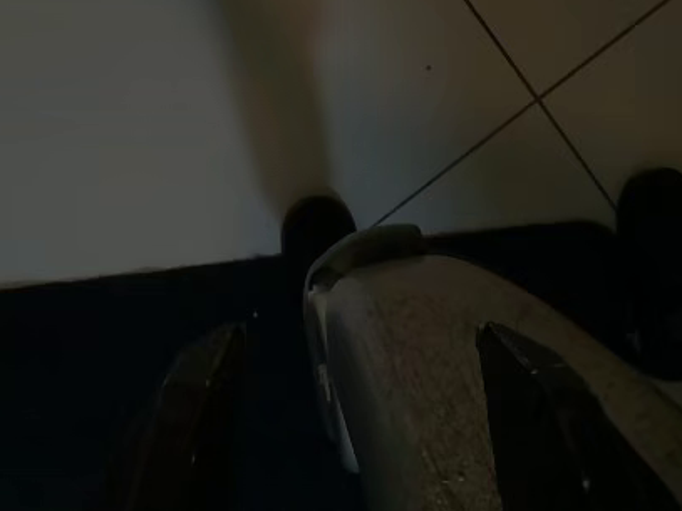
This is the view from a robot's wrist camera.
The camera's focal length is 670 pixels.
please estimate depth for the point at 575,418 0.081 meters.
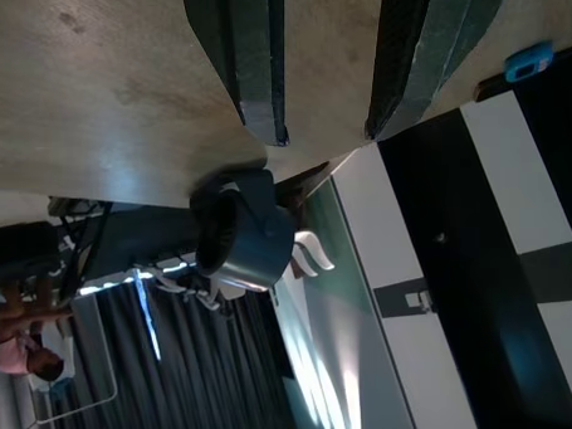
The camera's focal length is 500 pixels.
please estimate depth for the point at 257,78 0.080 meters.
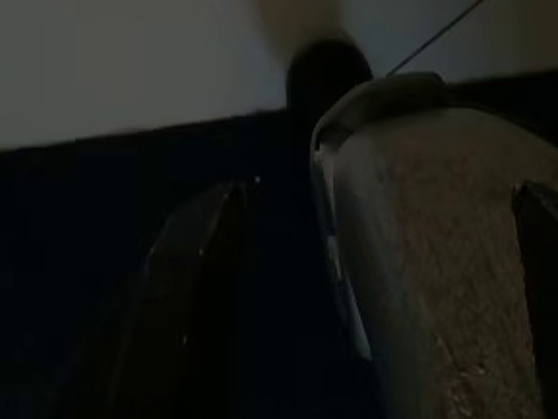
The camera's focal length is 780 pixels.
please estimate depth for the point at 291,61 0.578 meters.
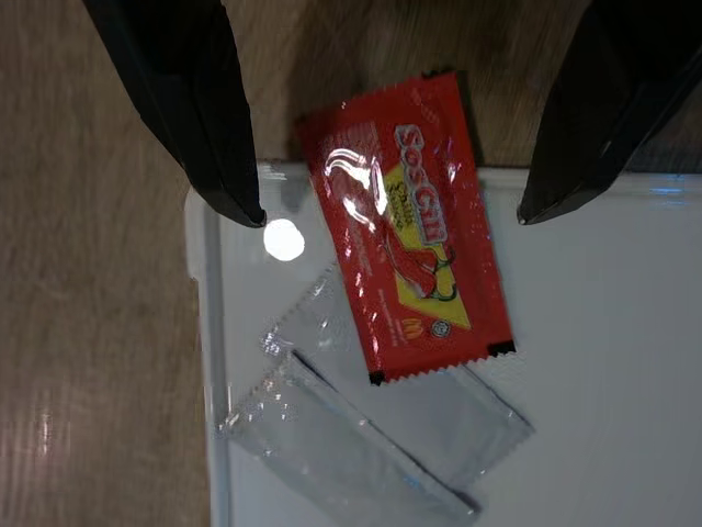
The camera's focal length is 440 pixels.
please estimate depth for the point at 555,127 0.089 meters.
